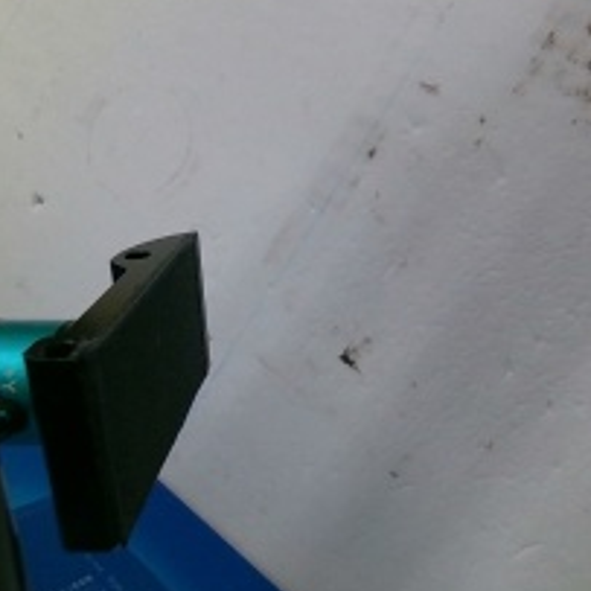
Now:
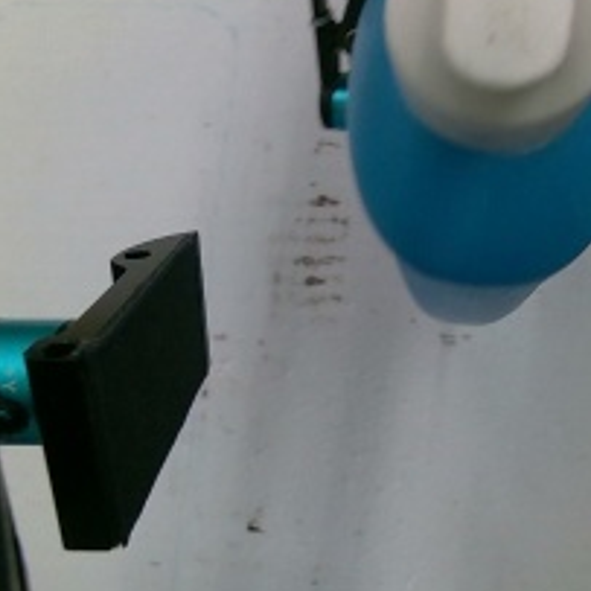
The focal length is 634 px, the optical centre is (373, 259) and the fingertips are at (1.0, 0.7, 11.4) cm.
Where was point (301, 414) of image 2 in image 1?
[489, 243]
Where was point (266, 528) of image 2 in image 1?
[364, 369]
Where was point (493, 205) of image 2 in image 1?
out of view
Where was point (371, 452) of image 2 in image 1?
[563, 346]
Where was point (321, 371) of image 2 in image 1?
[550, 197]
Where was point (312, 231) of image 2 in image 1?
out of view
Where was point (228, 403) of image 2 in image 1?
[396, 184]
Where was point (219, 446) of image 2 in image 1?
[356, 233]
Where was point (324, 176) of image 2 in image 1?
out of view
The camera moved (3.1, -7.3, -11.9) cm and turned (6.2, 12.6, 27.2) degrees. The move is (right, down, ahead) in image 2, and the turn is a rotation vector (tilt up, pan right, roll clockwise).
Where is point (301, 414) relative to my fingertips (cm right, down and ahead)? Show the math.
Same point in image 1: (489, 243)
Lens distortion: small
Without the rotation = (489, 243) rotated by (-6.2, -12.6, -27.2) degrees = (349, 291)
Disparity in y = 291 - 414 = -123 px
Pixels from centre = 291 - 259 = 32 px
Depth = (focal length · move down - pixels from centre · move ahead) / disparity = (634 · (-7.3) - 32 · (-11.9)) / (-123) = (-4628.2 - (-380.8)) / (-123) = -4247.4 / (-123) = 34.5 cm
Right of the camera = (x - centre x) · depth / focal length = (301 - 373) · 34.5 / 634 = -3.9 cm
Down from the camera = (y - centre y) · depth / focal length = (414 - 259) · 34.5 / 634 = 8.4 cm
Offset = (right, down, depth) - fingertips = (-3.9, 8.4, 34.5) - (1.0, 0.7, 11.4) = (-4.9, 7.7, 23.1) cm
Would closing now pinch that exact spot? no
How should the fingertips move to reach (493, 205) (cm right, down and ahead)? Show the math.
Same point in image 1: out of view, so can't triangulate
Depth ≈ 11.2 cm
Right of the camera = (x - centre x) · depth / focal length = (493 - 373) · 11.2 / 634 = 2.1 cm
Down from the camera = (y - centre y) · depth / focal length = (205 - 259) · 11.2 / 634 = -1.0 cm
Offset = (right, down, depth) - fingertips = (2.1, -1.0, 11.2) - (1.0, 0.7, 11.4) = (1.1, -1.7, -0.2) cm
Would closing now pinch that exact spot? maybe
